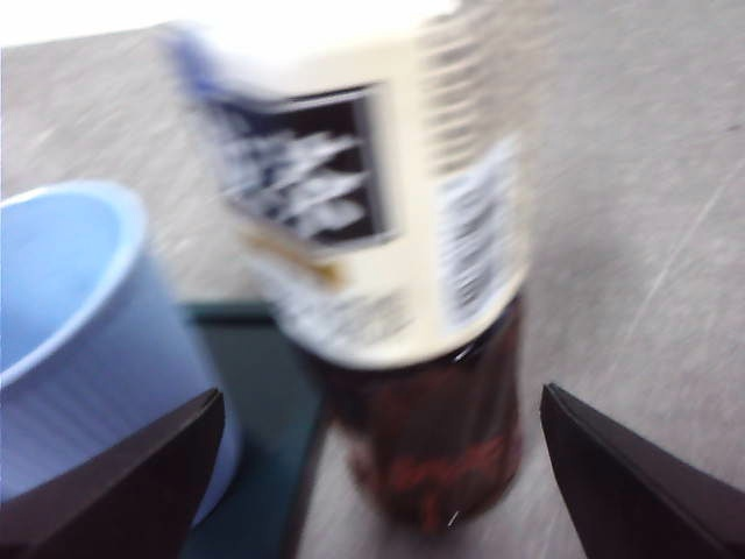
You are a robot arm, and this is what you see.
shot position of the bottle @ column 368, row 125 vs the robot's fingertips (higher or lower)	higher
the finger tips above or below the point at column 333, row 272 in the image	below
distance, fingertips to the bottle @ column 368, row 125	7 centimeters
